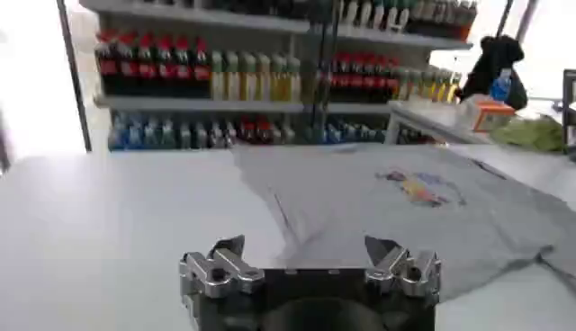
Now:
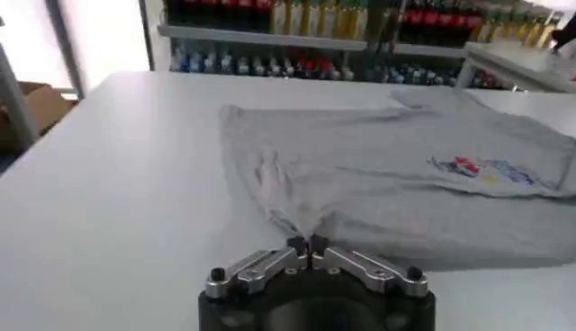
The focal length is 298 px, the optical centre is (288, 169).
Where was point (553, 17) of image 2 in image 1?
[454, 78]
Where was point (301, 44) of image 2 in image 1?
[242, 109]
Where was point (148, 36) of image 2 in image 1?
[82, 110]
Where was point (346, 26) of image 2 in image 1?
[282, 90]
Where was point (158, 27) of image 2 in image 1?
[95, 99]
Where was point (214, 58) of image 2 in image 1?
[155, 125]
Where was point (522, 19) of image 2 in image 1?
[431, 79]
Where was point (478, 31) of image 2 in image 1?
[397, 91]
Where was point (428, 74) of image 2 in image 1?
[362, 128]
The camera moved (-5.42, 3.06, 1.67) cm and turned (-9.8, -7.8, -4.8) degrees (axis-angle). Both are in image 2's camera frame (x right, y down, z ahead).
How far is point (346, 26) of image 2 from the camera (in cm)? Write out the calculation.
In image 1: (282, 90)
Lens distortion: small
With the camera's turn undone = (282, 90) rotated by (9.8, 7.8, 4.8) degrees = (333, 33)
Disparity in x = 333 - 346 = -13 px
Pixels from centre = 333 - 288 = 45 px
Depth = (focal length * move right - pixels from centre * move ahead) / disparity = (298 * (-5.42) - 45 * 1.67) / (-13) = (-1615.16 - 75.15) / (-13) = -1690.31 / (-13) = 130.0 cm
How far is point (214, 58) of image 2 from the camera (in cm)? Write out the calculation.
In image 1: (155, 125)
Lens distortion: small
With the camera's turn undone = (155, 125) rotated by (9.8, 7.8, 4.8) degrees = (203, 65)
Disparity in x = 203 - 214 = -11 px
Pixels from centre = 203 - 288 = -85 px
Depth = (focal length * move right - pixels from centre * move ahead) / disparity = (298 * (-5.42) - (-85) * 1.67) / (-11) = (-1615.16 - (-141.95)) / (-11) = -1473.21 / (-11) = 133.9 cm
